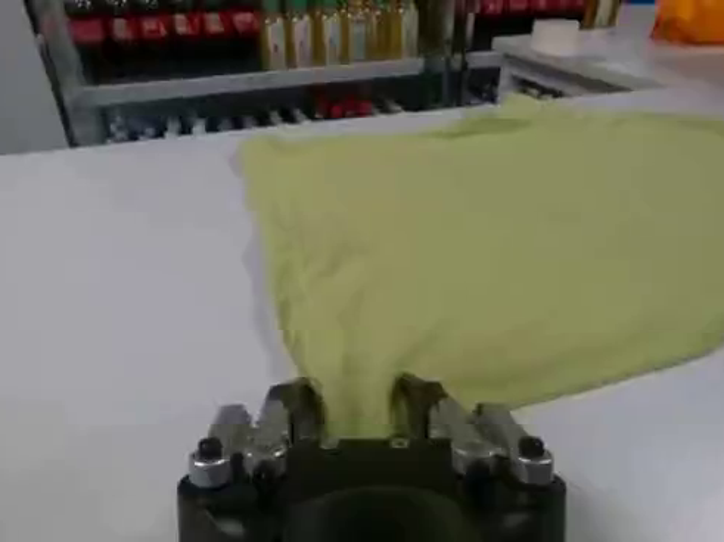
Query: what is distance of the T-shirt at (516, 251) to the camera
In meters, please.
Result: 0.325 meters
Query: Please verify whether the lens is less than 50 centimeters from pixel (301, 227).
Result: yes
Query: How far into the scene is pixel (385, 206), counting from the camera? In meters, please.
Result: 0.379 meters
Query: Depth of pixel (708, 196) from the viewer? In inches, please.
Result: 15.1 inches
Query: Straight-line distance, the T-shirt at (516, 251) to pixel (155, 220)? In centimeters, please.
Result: 25.9 centimeters
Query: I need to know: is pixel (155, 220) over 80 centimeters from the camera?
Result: no
